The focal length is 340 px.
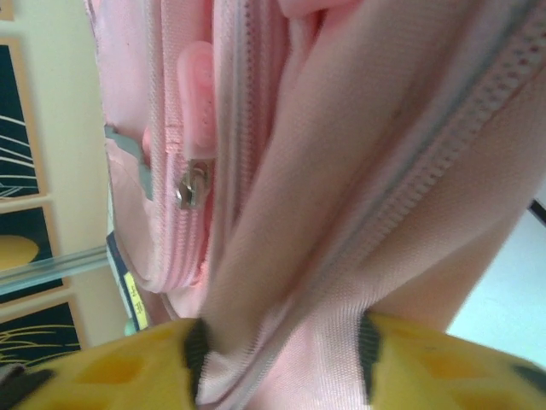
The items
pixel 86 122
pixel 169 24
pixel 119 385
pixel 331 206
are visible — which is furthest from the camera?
pixel 86 122

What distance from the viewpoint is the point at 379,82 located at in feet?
0.23

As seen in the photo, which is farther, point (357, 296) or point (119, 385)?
point (357, 296)

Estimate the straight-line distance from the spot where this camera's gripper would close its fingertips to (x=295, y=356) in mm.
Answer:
14

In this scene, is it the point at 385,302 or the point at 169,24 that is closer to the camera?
the point at 385,302

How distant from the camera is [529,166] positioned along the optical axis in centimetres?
7.1

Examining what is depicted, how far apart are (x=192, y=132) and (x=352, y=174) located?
0.204 ft

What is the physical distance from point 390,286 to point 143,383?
59mm

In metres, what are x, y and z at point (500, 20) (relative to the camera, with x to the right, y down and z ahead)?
(0.042, -0.034, 0.061)

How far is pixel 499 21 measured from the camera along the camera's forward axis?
61mm

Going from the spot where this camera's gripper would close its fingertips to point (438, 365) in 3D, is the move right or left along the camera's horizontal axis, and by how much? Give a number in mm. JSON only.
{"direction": "right", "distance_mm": 32}

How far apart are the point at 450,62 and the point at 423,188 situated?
0.085 ft

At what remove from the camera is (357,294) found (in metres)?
0.09

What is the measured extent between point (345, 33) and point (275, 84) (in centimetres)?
2.7

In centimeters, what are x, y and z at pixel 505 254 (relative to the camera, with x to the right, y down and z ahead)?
(8.6, 1.7, 12.3)

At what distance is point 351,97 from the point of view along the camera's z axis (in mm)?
72

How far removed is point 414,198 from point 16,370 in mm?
150

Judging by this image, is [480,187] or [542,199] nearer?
[480,187]

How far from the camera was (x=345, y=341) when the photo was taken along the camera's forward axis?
0.299ft

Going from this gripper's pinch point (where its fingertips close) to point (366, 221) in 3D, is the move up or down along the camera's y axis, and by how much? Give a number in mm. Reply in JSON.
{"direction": "up", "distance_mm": 31}

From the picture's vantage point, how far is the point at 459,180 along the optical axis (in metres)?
0.07

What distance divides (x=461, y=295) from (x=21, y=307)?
956 millimetres

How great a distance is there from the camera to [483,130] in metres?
0.07

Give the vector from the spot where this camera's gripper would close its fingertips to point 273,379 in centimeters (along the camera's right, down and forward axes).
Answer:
(-0.2, 2.2, 1.8)

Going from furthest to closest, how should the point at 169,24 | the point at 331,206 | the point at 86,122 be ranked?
the point at 86,122
the point at 169,24
the point at 331,206

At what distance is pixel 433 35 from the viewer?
6.6cm

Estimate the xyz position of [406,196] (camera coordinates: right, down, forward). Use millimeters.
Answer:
(30, -3, 75)
